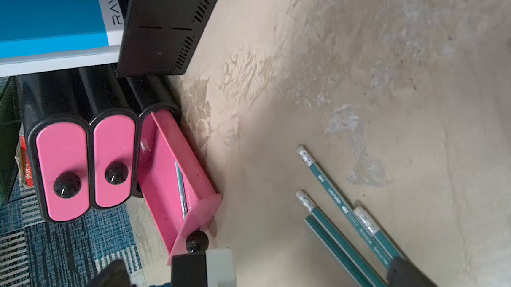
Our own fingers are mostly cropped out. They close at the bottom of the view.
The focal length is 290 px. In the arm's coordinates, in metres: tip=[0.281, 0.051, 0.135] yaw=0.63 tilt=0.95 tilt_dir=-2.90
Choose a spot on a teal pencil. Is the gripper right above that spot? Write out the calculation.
Teal pencil: pixel (307, 158)
Where the gripper would land: (424, 189)
Offset right in the picture ~ -0.088 m
Offset up in the picture ~ -0.002 m
Picture right, in the arm's axes = (cos(yaw), sin(yaw)) = (cos(0.63), sin(0.63)) = (0.808, 0.589)
Picture up, in the arm's axes = (-sin(yaw), cos(yaw)) = (-0.589, 0.808)
Move = offset right * picture right + offset up * picture up = -0.088 * (0.808, 0.589) + (-0.002) * (-0.589, 0.808) = (-0.070, -0.053) m
Target = tip + move = (0.281, 0.051) + (-0.070, -0.053) = (0.211, -0.002) m
Length of the move = sqrt((-0.070)**2 + (-0.053)**2) = 0.088 m
Lined up (within 0.02 m)? 0.088 >= 0.02, so no
